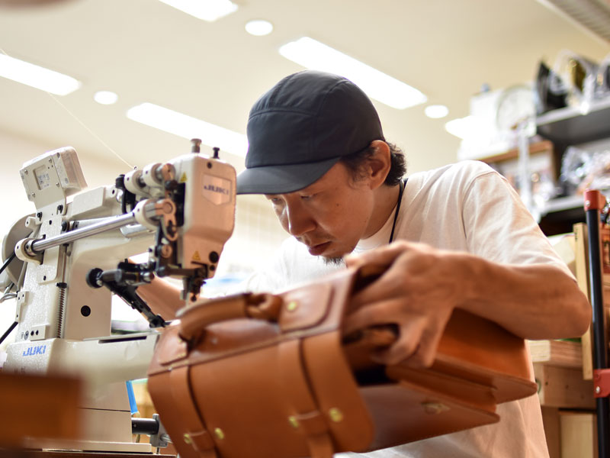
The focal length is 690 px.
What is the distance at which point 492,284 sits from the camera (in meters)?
0.94

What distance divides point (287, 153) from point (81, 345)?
0.59 meters

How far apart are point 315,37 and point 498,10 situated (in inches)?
49.4

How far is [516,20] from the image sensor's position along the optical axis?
15.4 ft

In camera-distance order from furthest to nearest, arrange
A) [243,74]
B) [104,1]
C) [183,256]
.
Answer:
[243,74], [104,1], [183,256]

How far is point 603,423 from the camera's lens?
2.18 m

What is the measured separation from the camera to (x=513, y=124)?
4.06m

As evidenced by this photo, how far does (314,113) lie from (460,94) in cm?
467

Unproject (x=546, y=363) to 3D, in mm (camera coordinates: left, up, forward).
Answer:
(-846, -472, 2404)

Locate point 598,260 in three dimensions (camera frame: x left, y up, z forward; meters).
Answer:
(-0.97, -0.10, 2.27)

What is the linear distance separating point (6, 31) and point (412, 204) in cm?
402

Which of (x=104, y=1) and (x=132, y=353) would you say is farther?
(x=104, y=1)

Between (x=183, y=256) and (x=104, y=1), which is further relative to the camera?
(x=104, y=1)

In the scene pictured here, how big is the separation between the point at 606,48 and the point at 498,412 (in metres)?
4.56

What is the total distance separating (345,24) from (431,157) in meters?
2.94

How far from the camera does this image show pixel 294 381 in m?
0.81

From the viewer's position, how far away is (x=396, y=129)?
6.50 metres

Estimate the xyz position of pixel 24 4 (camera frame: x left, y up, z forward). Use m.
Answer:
(0.40, 0.32, 0.97)

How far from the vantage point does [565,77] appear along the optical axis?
12.2 ft

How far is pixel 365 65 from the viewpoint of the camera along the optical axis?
5266mm

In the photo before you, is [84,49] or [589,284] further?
[84,49]

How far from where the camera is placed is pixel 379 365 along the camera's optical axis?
0.87 metres

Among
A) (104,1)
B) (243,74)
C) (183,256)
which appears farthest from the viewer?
(243,74)
